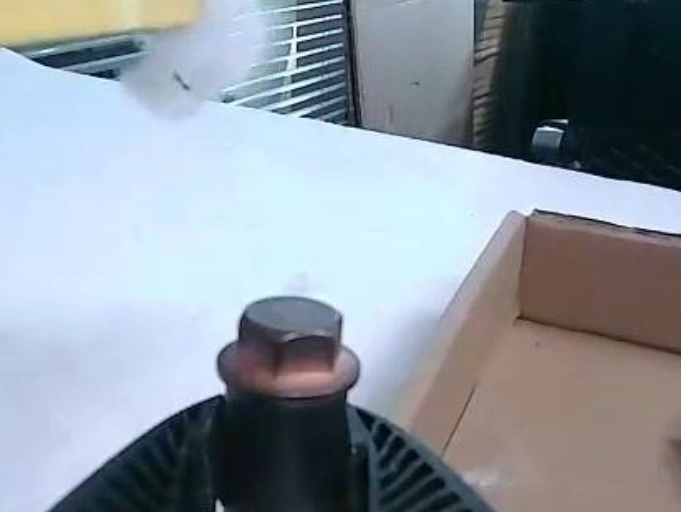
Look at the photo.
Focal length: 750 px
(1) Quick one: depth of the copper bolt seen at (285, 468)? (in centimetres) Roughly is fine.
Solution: 11
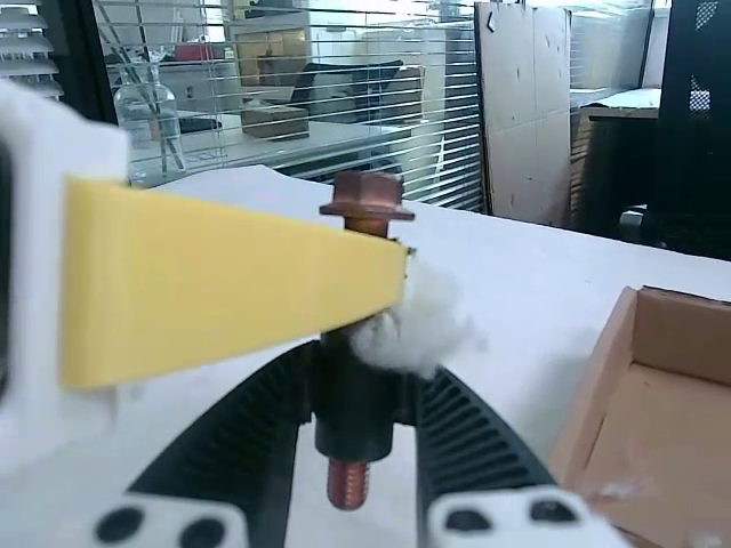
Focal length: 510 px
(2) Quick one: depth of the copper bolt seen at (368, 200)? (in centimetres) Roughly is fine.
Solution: 12
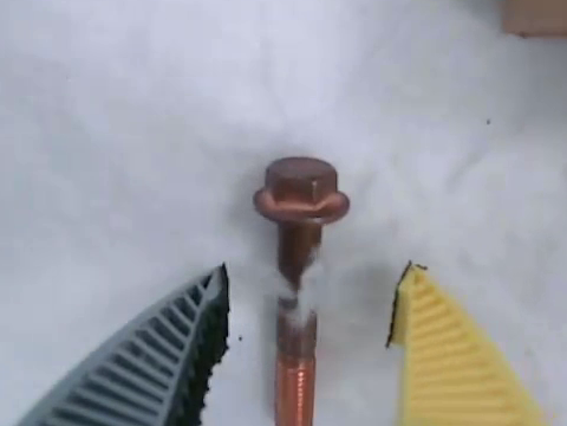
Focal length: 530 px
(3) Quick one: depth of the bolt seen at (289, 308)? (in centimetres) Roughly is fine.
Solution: 13
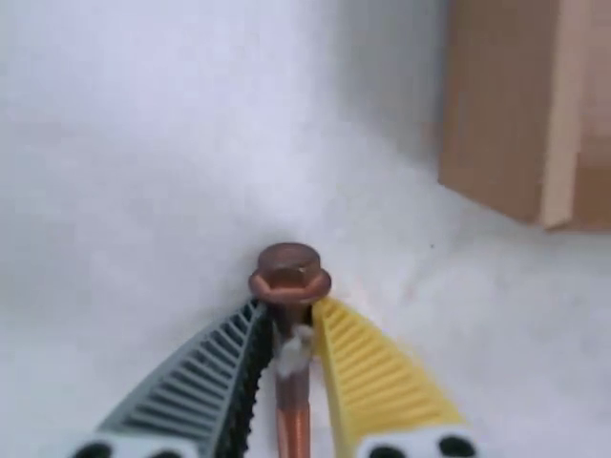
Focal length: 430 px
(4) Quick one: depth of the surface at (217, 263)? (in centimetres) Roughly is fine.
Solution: 13
